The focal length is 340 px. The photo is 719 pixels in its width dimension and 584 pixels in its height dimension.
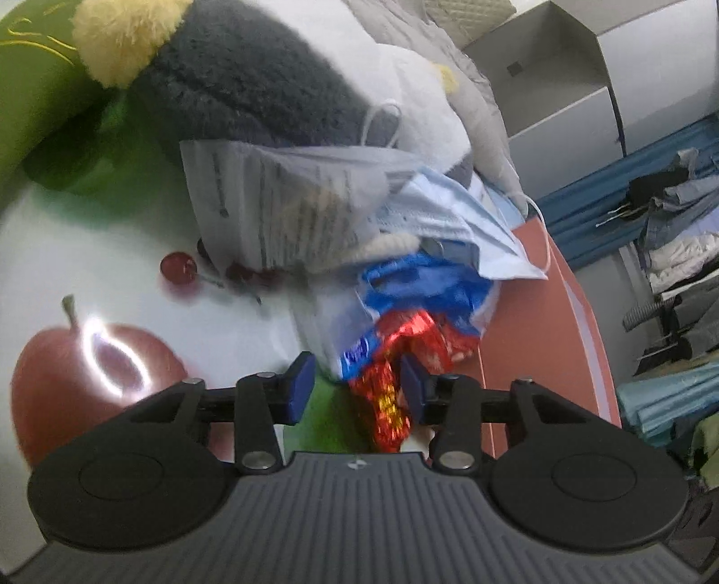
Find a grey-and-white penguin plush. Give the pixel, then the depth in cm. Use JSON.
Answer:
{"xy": [252, 81], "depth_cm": 9.6}

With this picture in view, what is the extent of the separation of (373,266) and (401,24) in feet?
1.565

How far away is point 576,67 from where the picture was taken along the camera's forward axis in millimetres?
1368

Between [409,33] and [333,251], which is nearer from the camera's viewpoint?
[333,251]

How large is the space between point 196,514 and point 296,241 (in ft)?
0.385

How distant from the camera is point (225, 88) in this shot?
0.092 m

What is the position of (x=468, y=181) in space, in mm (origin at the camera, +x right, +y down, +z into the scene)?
(87, -82, 252)

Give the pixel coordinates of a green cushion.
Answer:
(32, 90)

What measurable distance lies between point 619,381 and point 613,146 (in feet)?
5.151

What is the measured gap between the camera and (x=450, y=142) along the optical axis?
0.219 m

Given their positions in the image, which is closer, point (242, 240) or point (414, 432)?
point (242, 240)

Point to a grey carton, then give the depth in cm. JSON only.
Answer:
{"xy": [553, 68], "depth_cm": 148.9}

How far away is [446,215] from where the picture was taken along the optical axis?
7.83 inches

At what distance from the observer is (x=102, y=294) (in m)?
0.111

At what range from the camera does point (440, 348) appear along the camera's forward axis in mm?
223

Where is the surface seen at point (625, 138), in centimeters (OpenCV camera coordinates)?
(176.4, -95.7, 154.8)

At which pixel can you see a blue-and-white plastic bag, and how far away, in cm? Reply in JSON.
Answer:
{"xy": [418, 288], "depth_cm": 18.9}

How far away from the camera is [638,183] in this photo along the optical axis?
142.2cm

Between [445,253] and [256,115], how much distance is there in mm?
146

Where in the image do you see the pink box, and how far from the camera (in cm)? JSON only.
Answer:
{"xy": [562, 315], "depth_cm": 22.9}

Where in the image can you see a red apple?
(68, 373)

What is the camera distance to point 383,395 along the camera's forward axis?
178 millimetres

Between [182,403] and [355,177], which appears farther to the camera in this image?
[355,177]
